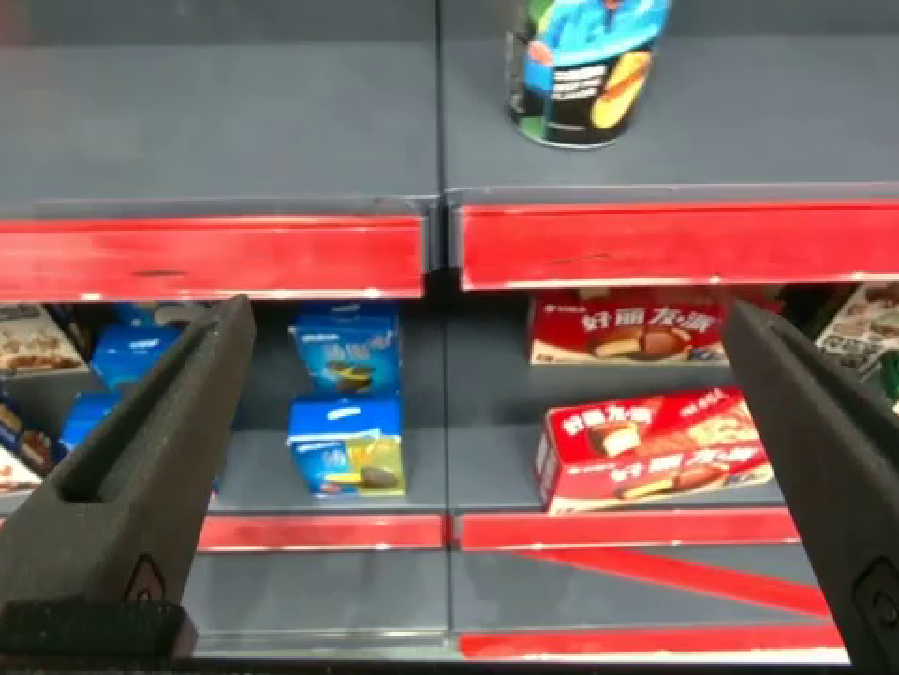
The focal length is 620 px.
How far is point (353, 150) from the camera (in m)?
0.32
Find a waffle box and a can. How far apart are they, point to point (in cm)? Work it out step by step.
Waffle box: at (632, 450), depth ≈ 52.4 cm
Can: at (583, 40), depth ≈ 28.6 cm
Offset across the image ≈ 25.4 cm
Depth offset = 52.4 − 28.6 = 23.8 cm
Distance = √(offset across the image² + depth offset²) = √(25.4² + 23.8²) = 34.8 cm
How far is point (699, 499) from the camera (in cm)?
59.2
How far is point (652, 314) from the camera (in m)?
0.63
